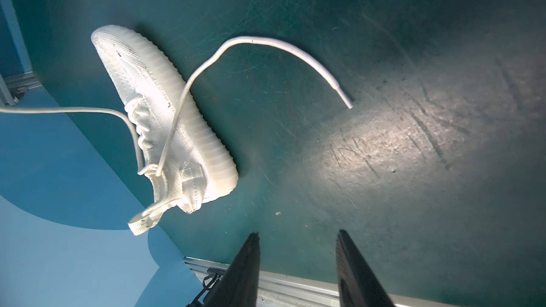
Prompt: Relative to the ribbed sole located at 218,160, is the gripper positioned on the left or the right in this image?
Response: right

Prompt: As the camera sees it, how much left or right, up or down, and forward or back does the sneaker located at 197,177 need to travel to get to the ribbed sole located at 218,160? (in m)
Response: right by 0.021, up by 0.018, forward by 0.009

